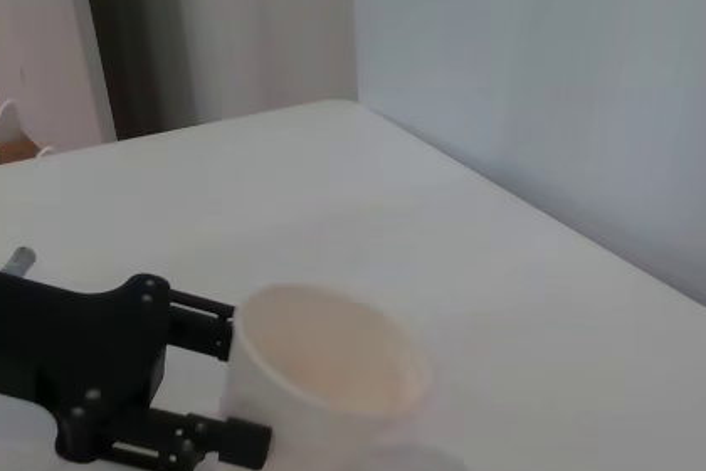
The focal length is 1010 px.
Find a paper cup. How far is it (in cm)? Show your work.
Location: (325, 372)
Edge pixels: (225, 390), (408, 416)
Apparent size = √((408 - 225)² + (416 - 390)²) = 185 px
Actual size ≈ 7.4 cm
Depth = focal length · actual size / apparent size = 1010 · 7.4 / 185 = 40.4 cm
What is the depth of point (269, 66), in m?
1.41
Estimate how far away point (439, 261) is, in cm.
64.5
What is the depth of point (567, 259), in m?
0.65
